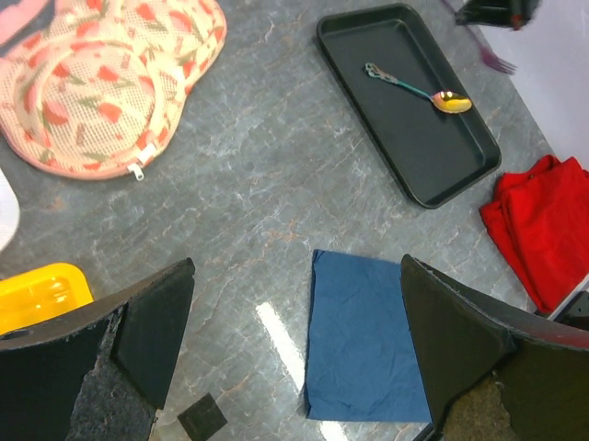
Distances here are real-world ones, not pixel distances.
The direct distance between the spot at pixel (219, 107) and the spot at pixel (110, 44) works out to 13.6 cm.
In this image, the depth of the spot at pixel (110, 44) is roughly 38.9 cm.
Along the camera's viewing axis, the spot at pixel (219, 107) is 46.7 cm out.
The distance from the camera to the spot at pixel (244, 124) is 47.4 cm.
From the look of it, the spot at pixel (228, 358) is 39.0 cm from the camera.
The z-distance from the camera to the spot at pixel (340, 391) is 42.3 cm.
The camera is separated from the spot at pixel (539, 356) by 6.3 cm.
